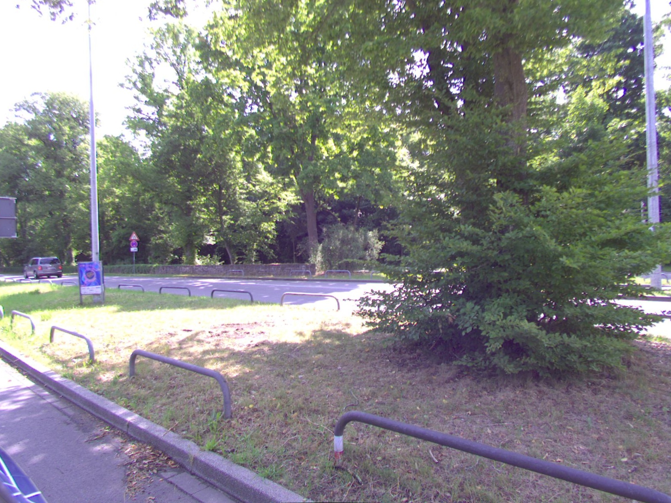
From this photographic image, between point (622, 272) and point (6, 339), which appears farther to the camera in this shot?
point (6, 339)

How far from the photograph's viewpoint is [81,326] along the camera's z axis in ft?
26.3

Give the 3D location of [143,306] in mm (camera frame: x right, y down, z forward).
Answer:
(-5097, 1417, 11051)

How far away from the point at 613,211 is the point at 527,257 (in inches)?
30.8

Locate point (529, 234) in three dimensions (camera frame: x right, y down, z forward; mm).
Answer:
(2039, -171, 4417)

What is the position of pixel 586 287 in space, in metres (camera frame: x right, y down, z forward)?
(2.22, 0.31, 3.74)

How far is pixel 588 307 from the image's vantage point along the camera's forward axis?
156 inches

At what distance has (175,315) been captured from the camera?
9.11m

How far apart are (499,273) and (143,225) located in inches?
1608

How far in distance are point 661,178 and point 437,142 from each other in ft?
7.00

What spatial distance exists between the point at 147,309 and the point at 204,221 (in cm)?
2312

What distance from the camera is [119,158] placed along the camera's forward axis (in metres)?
32.1

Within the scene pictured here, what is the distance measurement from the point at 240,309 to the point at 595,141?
7.86 metres

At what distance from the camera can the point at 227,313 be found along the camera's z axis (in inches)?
354

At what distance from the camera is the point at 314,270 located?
2537cm

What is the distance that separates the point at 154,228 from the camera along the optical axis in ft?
124

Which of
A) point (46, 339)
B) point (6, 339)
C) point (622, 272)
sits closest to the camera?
point (622, 272)

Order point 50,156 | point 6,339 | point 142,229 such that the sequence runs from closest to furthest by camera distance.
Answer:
point 6,339, point 142,229, point 50,156

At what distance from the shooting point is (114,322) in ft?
28.2

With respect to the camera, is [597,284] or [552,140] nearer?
[597,284]

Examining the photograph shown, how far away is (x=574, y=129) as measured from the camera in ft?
16.4

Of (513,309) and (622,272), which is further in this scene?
(513,309)

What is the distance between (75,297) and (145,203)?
25226 mm
